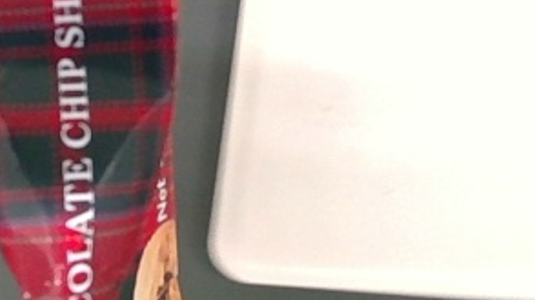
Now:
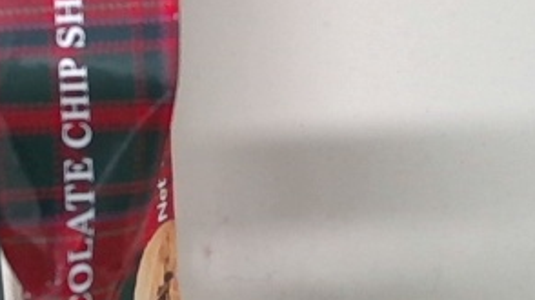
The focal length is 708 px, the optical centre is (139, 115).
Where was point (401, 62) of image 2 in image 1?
[456, 7]
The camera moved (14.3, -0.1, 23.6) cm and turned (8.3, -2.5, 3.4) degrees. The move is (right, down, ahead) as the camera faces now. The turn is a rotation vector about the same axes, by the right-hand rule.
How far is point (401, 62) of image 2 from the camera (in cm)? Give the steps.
In image 1: (456, 7)
Lens distortion: small
Corrected for the turn = (456, 7) rotated by (-8.3, 2.5, -3.4) degrees = (485, 90)
Parallax in x = 485 − 401 = 84 px
Pixels from centre = 485 − 139 = 346 px
Depth = (focal length × move right − pixels from centre × move ahead) ÷ parallax = (708 × 14.3 − 346 × 23.6) ÷ 84 = (10124.4 − 8165.6) ÷ 84 = 1958.8 ÷ 84 = 23.3 cm
